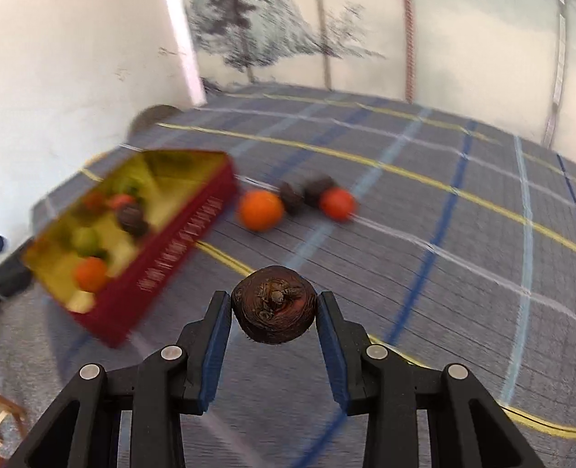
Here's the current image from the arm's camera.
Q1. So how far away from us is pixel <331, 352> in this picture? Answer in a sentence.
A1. The camera is 8.7 centimetres from pixel <331, 352>.

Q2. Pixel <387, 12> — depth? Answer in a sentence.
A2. It's 65.9 centimetres away.

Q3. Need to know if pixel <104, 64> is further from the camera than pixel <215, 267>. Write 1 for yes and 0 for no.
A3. 1

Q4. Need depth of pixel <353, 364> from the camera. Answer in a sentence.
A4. It's roughly 7.6 centimetres from the lens.

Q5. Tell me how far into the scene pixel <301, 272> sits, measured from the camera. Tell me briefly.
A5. 23.1 centimetres or so.

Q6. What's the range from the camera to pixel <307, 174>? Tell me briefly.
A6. Looks like 34.0 centimetres.

